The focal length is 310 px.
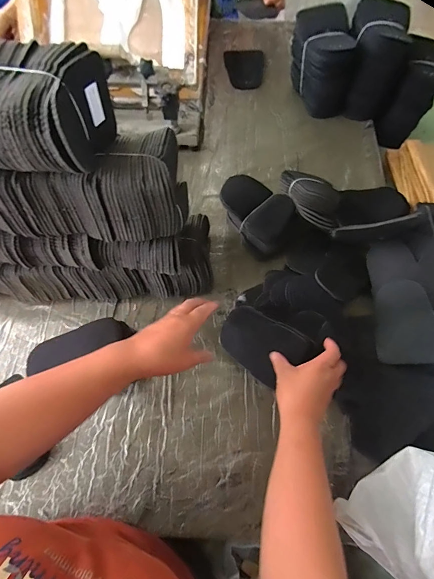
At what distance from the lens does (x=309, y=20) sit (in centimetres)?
67.0

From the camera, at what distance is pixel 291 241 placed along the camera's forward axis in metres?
0.62

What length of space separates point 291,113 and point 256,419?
2.324ft

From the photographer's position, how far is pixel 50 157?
1.029 ft

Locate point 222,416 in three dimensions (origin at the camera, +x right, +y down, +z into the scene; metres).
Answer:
(0.009, 0.208, 0.511)

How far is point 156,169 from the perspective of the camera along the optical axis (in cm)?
37.0

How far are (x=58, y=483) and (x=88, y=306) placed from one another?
0.944 feet

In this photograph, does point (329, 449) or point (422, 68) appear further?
point (422, 68)

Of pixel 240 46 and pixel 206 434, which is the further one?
pixel 240 46

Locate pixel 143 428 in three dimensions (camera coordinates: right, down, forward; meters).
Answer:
(-0.118, 0.225, 0.503)

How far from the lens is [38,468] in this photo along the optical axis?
18.77 inches

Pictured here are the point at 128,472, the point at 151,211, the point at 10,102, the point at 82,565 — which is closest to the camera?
the point at 82,565

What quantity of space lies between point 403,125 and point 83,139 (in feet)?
2.35

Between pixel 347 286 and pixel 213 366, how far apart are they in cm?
27.8

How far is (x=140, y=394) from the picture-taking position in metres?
0.53

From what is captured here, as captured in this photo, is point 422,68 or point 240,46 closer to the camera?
point 422,68

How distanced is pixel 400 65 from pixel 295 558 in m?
0.88

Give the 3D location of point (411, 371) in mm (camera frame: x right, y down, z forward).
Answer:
(308, 130, 496)

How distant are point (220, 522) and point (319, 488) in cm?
19.6

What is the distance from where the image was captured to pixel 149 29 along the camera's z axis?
25.80 inches

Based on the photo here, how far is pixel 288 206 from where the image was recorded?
23.36 inches

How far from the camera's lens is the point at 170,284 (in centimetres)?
54.8

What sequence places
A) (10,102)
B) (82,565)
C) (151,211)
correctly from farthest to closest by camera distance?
(151,211) > (10,102) > (82,565)
